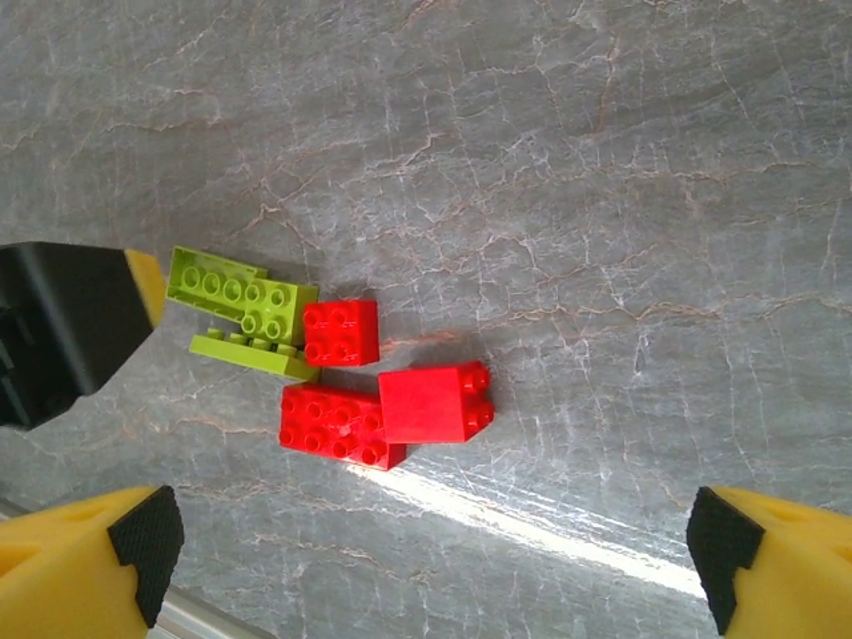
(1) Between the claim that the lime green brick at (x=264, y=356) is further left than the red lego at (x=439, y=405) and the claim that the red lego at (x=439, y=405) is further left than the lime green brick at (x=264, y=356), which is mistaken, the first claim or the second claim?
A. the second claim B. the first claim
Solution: A
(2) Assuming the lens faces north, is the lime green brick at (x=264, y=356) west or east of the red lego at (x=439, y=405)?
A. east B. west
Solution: B
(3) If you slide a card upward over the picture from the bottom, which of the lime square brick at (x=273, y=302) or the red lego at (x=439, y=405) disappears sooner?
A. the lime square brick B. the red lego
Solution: B
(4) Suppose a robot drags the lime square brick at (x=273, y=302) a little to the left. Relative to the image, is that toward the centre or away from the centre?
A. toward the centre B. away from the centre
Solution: B
